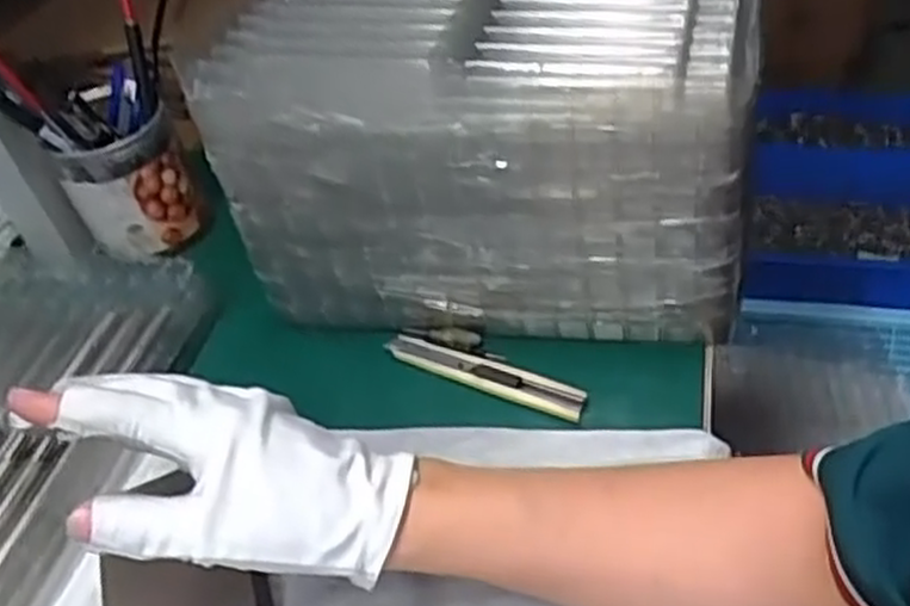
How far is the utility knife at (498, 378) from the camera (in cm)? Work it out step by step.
Edge pixels: (391, 340), (584, 409)
True size parallel to the image plane: about 11.7 cm
Size in pixels = sqrt((584 - 391)^2 + (409 - 340)^2) = 205 px
Focal length: about 920 px
Distance = focal length * true size / size in pixels = 920 * 11.7 / 205 = 52.5 cm
